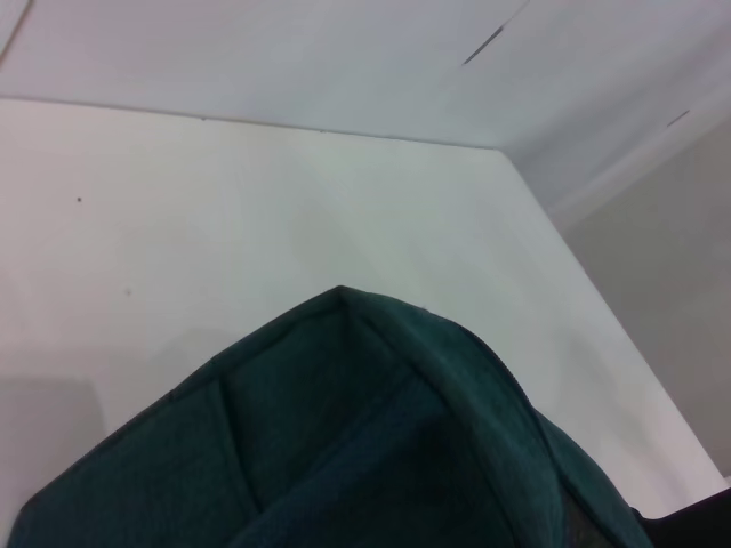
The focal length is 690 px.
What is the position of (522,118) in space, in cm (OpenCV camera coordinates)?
(19.1, -18.6, 81.5)

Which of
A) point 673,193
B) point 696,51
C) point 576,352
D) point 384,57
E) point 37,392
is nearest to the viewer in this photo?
point 37,392

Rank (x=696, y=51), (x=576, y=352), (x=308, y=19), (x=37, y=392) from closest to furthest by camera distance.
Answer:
(x=37, y=392), (x=308, y=19), (x=576, y=352), (x=696, y=51)

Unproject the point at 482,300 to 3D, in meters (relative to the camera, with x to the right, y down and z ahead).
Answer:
(0.114, 0.022, 0.640)

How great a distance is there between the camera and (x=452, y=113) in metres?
0.701

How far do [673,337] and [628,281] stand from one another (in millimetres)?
161

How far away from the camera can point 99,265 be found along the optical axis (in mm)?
363

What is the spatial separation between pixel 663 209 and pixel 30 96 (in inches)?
58.42

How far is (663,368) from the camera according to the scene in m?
1.652

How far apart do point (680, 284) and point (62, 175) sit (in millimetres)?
1511

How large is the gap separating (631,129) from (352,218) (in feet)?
2.431

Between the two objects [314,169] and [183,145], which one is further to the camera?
[314,169]

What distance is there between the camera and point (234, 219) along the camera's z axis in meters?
0.458

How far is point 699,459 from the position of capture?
779 mm

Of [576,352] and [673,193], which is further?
[673,193]

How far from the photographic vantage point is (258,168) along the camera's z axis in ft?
1.663

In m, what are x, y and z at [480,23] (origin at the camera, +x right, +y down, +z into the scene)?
(0.099, -0.206, 0.568)

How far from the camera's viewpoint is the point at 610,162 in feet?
4.151

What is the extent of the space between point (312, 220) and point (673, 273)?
131.8 centimetres

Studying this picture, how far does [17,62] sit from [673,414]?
29.10 inches

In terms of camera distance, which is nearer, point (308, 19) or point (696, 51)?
point (308, 19)

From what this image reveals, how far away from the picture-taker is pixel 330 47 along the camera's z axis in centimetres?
48.9

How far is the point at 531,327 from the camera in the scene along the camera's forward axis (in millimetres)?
681
